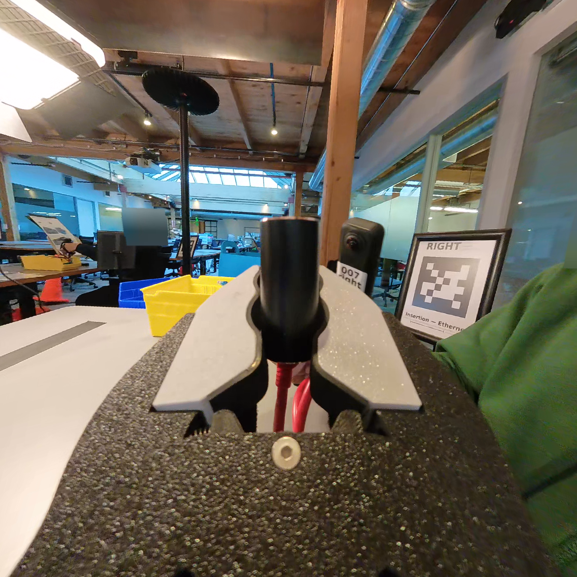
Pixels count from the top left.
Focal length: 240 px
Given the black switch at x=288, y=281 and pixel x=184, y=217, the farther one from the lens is pixel x=184, y=217.
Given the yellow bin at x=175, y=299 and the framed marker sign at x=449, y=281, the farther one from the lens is the framed marker sign.
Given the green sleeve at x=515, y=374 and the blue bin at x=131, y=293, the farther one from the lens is the blue bin.
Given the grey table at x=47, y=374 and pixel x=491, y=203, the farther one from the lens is pixel x=491, y=203.
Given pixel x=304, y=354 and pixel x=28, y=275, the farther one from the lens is pixel x=28, y=275.
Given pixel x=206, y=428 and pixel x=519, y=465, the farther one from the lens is pixel x=519, y=465.
